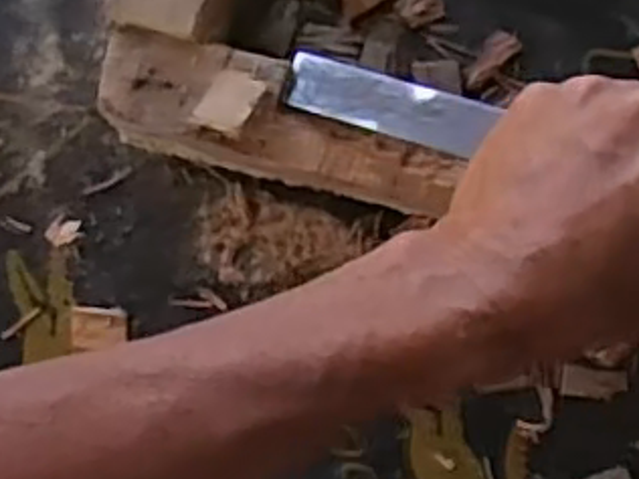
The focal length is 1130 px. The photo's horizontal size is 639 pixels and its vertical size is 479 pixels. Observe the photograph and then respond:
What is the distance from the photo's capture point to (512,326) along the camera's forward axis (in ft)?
1.13

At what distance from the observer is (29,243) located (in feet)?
1.64

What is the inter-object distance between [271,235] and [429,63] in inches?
3.95

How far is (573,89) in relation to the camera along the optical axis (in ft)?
1.18

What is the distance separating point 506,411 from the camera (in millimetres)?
473

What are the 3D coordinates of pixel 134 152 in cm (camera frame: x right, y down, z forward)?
(-8.0, -3.8, 49.9)

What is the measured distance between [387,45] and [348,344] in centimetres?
18.8

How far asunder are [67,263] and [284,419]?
0.20 meters

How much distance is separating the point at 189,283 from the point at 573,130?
201 millimetres

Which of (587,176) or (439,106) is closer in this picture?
(587,176)

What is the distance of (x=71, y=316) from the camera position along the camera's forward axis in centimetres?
49.1

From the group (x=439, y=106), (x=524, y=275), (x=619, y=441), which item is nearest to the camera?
(x=524, y=275)

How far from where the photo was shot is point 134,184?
497 mm

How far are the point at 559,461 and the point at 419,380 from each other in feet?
0.50

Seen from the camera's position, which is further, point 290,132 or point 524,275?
point 290,132

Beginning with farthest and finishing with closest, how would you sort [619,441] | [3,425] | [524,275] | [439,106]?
1. [619,441]
2. [439,106]
3. [524,275]
4. [3,425]

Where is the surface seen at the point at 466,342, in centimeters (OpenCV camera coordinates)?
(4.5, 3.1, 34.3)

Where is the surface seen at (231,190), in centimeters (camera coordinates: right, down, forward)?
(-3.8, -2.1, 49.3)

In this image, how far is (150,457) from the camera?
31.6 cm

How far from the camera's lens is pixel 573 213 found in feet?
1.13

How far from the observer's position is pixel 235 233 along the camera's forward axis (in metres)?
0.49
